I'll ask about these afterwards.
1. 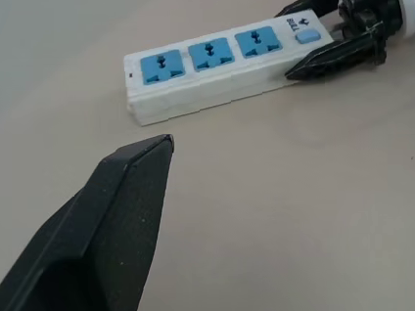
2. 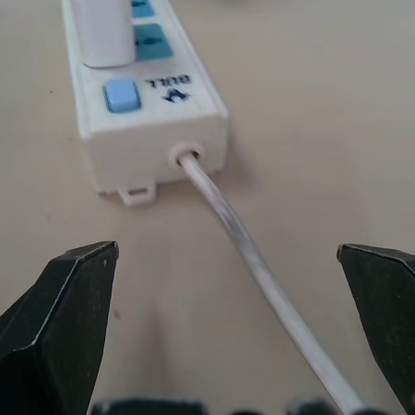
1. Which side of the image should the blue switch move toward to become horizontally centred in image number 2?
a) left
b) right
b) right
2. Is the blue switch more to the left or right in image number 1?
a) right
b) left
a) right
